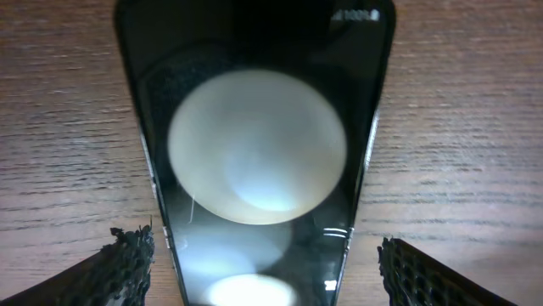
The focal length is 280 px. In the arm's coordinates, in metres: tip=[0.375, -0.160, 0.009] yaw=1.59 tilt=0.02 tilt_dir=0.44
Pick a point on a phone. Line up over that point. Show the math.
Phone: pixel (255, 73)
Spot straight below the gripper: (269, 227)
Offset right in the picture ~ -0.005 m
Offset up in the picture ~ 0.057 m
Picture right, in the arm's axes = (cos(yaw), sin(yaw)) = (cos(1.59), sin(1.59)) = (-0.019, 1.000)
Picture up, in the arm's axes = (-sin(yaw), cos(yaw)) = (-1.000, -0.019)
Move = offset right * picture right + offset up * picture up = -0.005 * (-0.019, 1.000) + 0.057 * (-1.000, -0.019) = (-0.057, -0.006) m
Goal = tip + move = (0.375, -0.160) + (-0.057, -0.006) = (0.318, -0.166) m
Length of the move = sqrt((-0.057)**2 + (-0.006)**2) = 0.057 m
Lined up already (within 0.02 m)? 0.057 >= 0.02, so no
